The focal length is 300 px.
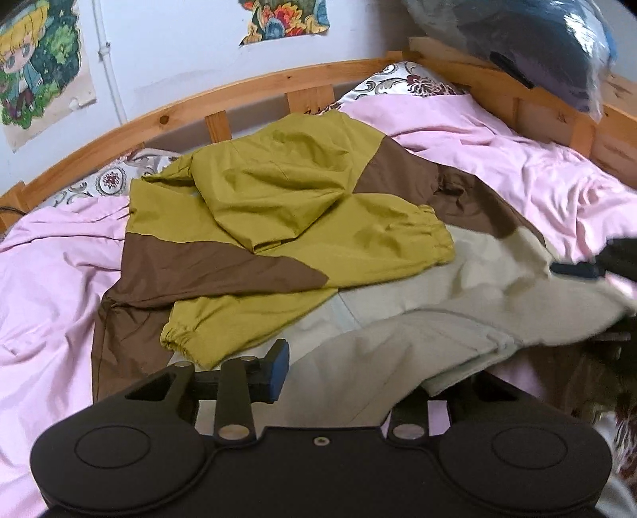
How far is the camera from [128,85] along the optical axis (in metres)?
0.450

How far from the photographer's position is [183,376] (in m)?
0.086

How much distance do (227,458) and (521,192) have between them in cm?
46.2

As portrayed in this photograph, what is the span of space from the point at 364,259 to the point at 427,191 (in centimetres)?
18.0

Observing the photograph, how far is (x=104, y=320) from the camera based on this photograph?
27.5 cm

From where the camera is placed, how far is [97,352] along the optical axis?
246 millimetres

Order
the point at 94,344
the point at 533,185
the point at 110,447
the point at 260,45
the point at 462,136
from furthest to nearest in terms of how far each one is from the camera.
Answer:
the point at 260,45 → the point at 462,136 → the point at 533,185 → the point at 94,344 → the point at 110,447

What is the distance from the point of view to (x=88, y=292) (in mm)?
295

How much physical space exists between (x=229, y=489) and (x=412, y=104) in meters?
0.619

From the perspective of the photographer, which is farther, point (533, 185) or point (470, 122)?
point (470, 122)

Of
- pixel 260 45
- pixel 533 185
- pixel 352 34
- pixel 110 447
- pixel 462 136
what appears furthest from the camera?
pixel 352 34

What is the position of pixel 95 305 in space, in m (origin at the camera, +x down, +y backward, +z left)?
(0.038, -0.292, 0.283)

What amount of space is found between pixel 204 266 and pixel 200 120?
40.4 centimetres

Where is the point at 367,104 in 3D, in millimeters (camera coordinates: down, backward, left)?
(-349, -535, -91)

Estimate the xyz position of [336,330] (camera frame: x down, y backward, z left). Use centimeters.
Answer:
(5.3, -28.3, -1.3)

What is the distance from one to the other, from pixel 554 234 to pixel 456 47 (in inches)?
18.31

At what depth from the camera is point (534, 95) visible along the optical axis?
1.332 feet

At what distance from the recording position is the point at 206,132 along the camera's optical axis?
0.563 m

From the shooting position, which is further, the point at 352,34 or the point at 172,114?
the point at 352,34

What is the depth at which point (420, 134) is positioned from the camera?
47.5 cm

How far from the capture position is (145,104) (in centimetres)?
49.6

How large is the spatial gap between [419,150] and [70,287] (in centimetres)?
56.7

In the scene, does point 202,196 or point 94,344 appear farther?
point 202,196
